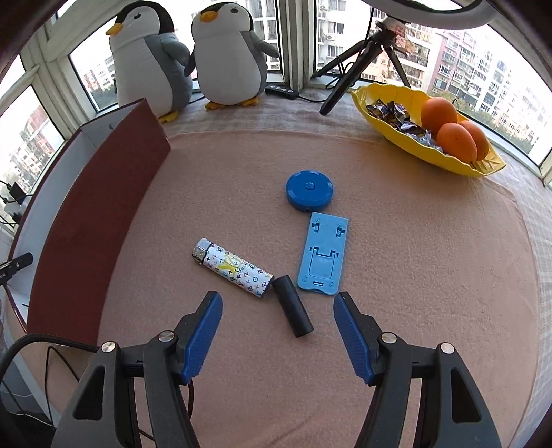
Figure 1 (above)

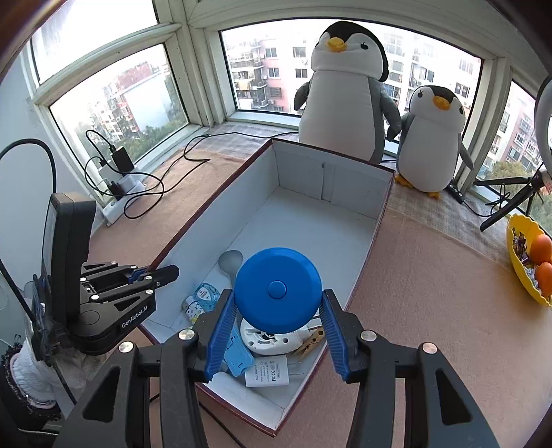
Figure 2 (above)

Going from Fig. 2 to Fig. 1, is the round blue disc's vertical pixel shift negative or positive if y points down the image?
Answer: Negative
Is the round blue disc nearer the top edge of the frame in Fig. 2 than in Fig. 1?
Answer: No
